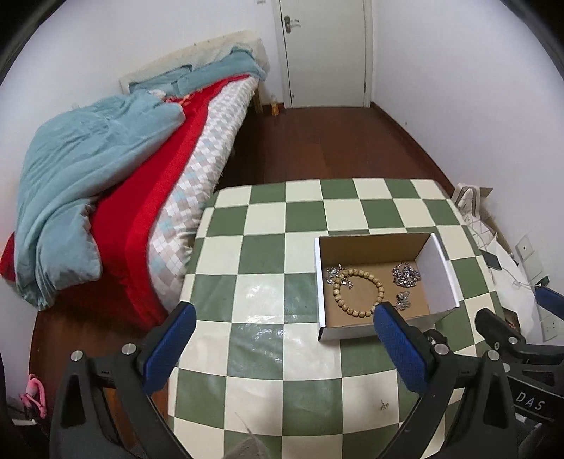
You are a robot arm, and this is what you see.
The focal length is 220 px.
(1) camera to the spot at pixel (x=435, y=229) distance pls
(in cm)
Solution: 34.1 cm
(2) the spot at pixel (x=409, y=330) or the spot at pixel (x=112, y=218) nearer to camera
Solution: the spot at pixel (x=409, y=330)
(3) Which lies at a shorter distance from the camera: the spot at pixel (x=315, y=233) or the spot at pixel (x=331, y=297)?
Solution: the spot at pixel (x=331, y=297)
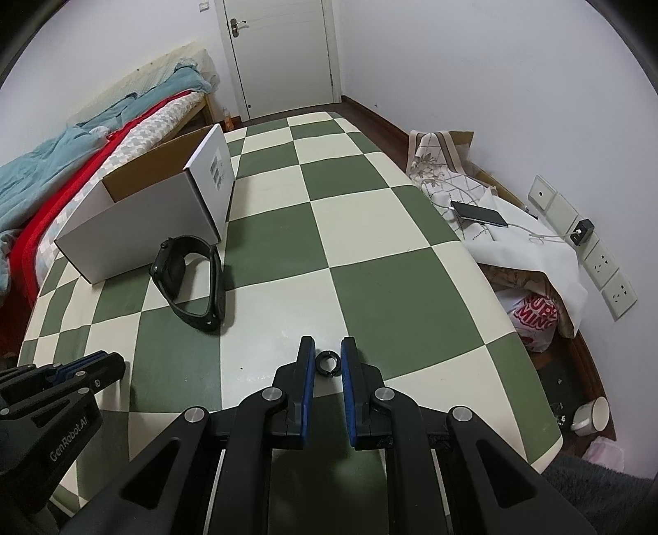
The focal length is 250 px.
(4) camera to the spot at pixel (x=287, y=234) distance pls
(in cm)
Solution: 18.7 cm
(5) the spot at pixel (x=365, y=329) or the spot at pixel (x=413, y=136) nearer to camera
Solution: the spot at pixel (x=365, y=329)
(6) Which lies at a shorter distance from the camera: the spot at pixel (x=401, y=443) or the spot at pixel (x=441, y=293)?
Solution: the spot at pixel (x=401, y=443)
